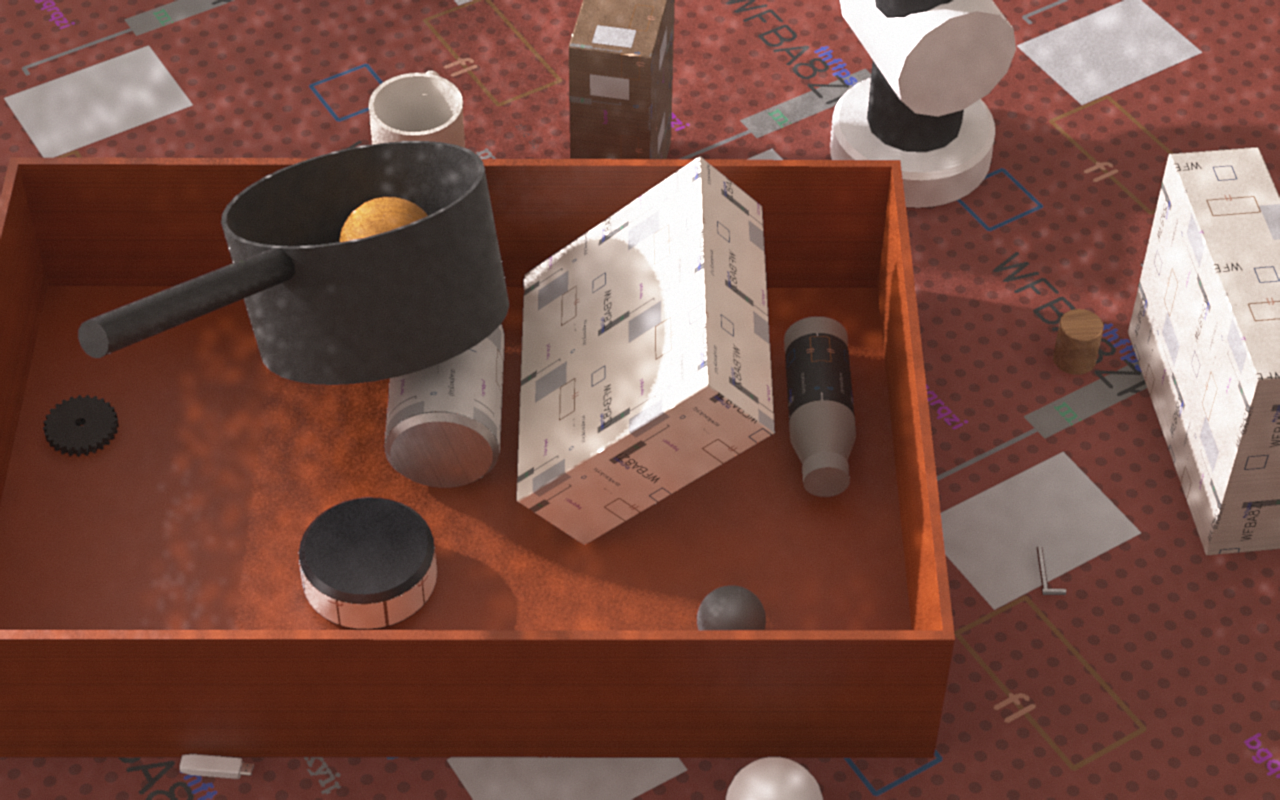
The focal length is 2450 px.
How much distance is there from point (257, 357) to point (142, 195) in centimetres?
13.5

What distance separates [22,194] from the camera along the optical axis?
5.439 ft

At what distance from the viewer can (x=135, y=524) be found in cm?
159.0

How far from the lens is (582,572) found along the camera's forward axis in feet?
5.141

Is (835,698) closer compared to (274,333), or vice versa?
(835,698)

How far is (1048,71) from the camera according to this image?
6.243 ft

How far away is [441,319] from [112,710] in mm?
310

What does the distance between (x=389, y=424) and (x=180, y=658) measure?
245 millimetres

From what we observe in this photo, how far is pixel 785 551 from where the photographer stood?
1580mm

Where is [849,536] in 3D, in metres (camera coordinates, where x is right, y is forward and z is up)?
(0.136, 1.589, -0.088)

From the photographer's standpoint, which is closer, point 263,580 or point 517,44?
point 263,580

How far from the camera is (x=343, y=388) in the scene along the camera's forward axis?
1.671 metres

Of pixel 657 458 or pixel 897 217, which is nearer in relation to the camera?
pixel 657 458

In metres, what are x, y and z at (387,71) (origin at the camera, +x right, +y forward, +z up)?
(-0.195, 1.895, 0.254)

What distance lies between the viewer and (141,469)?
162.1 cm

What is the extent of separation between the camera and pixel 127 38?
191.8 centimetres

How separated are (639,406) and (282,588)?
0.851 feet
